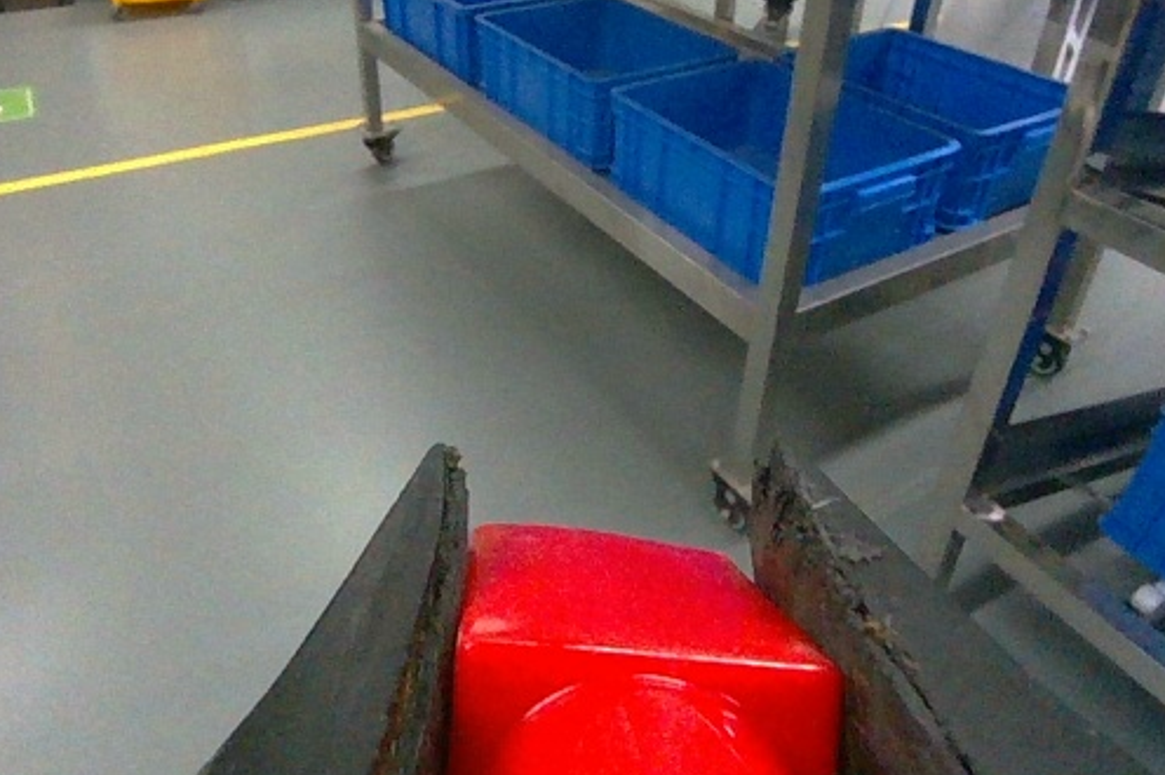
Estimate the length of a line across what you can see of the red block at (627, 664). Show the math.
Physical size ≈ 3.0 cm
Edge pixels: (456, 664), (832, 664)
Apparent size = 832 - 456 = 376 px
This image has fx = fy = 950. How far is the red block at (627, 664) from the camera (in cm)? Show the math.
Depth = focal length · physical size / apparent size = 950 · 3.0 / 376 = 7.6 cm
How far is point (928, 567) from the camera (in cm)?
117.3
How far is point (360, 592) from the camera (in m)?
0.08
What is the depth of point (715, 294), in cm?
131.9
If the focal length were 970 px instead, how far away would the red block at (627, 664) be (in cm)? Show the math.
Depth = focal length · physical size / apparent size = 970 · 3.0 / 376 = 7.7 cm
